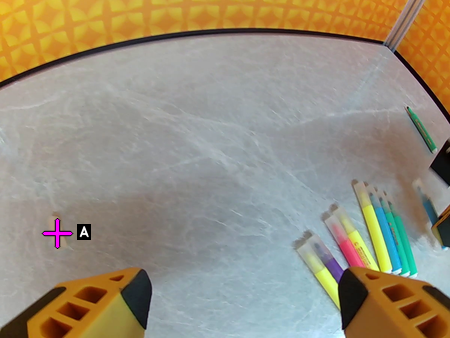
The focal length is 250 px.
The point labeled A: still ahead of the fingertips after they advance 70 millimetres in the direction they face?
Yes.

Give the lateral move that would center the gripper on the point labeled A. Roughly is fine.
Left 191 millimetres.

